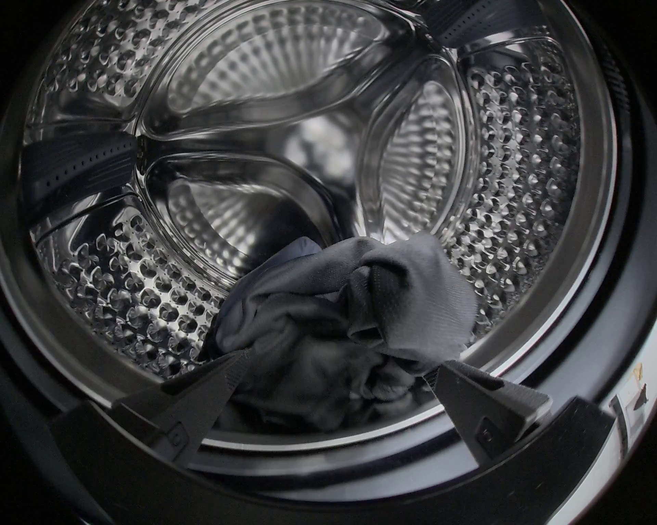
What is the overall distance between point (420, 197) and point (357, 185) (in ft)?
0.398

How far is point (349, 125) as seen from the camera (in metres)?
0.164

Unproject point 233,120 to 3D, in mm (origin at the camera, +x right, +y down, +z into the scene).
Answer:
(-104, -156, 148)

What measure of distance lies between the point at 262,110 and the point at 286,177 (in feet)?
0.262

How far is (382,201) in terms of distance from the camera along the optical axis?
230 millimetres

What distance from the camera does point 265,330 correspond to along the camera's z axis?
0.114 m

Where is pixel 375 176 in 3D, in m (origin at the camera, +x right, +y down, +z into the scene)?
(0.059, -0.106, 0.204)

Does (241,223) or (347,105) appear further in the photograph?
(241,223)

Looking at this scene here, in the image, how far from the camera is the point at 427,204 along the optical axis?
0.260 m

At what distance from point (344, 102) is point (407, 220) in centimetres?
19.3

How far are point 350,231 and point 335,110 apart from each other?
5.83 inches

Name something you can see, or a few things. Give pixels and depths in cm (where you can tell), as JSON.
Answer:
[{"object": "clothes", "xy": [349, 314]}, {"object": "drum", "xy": [273, 129], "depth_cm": 15.9}]

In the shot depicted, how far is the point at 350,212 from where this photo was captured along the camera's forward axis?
22.2cm

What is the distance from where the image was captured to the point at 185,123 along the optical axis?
0.141 metres

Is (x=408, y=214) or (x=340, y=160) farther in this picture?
(x=408, y=214)

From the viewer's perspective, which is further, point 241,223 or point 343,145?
point 241,223

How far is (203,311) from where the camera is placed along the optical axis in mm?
207

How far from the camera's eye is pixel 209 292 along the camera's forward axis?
23.5cm
